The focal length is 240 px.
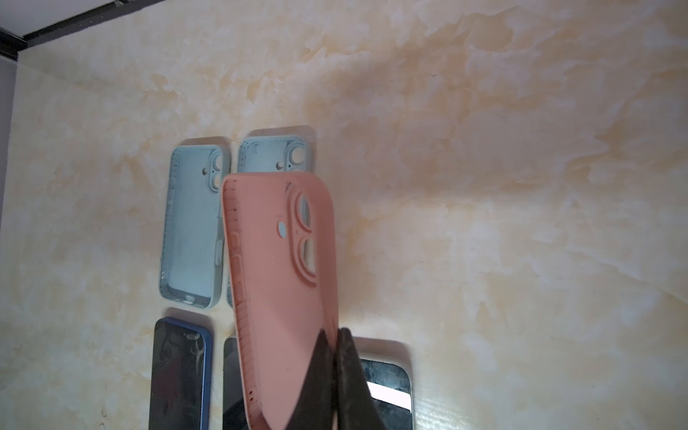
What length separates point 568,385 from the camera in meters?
0.146

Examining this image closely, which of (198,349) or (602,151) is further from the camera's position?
(198,349)

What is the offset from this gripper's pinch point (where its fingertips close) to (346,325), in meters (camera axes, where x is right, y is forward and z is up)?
(0.011, 0.099, -0.040)

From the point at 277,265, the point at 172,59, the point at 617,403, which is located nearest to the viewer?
the point at 277,265

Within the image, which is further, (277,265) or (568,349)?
(568,349)

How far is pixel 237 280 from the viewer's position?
0.136 meters

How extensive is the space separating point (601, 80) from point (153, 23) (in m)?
0.430

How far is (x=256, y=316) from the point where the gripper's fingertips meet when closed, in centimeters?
5.9

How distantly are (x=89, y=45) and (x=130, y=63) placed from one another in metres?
0.101

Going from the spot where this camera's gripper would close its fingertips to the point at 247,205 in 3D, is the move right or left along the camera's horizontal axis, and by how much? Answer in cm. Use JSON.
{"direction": "left", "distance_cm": 4.3}

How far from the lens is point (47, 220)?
34.3 cm

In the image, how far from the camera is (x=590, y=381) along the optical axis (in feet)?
0.470

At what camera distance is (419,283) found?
0.177 metres

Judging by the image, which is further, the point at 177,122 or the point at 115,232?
the point at 115,232

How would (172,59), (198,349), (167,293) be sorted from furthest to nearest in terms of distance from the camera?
1. (172,59)
2. (167,293)
3. (198,349)

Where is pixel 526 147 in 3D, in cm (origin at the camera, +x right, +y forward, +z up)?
(12.8, 16.0, 3.5)

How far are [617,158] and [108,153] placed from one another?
485 millimetres

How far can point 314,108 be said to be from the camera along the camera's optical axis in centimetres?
21.3

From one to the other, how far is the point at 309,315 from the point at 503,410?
0.504ft

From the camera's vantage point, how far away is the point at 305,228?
0.098 meters

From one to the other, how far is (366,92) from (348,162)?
5.5 centimetres

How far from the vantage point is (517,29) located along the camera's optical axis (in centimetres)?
16.5

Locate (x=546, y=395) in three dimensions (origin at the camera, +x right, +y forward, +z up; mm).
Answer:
(132, 149, -111)

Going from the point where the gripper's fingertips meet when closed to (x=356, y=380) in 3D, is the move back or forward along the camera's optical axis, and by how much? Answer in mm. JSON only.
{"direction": "back", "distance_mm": 28}

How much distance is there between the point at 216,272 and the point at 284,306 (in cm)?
15.0

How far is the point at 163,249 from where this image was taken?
0.255 m

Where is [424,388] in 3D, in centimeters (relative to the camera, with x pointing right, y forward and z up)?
(6.5, 17.2, -12.4)
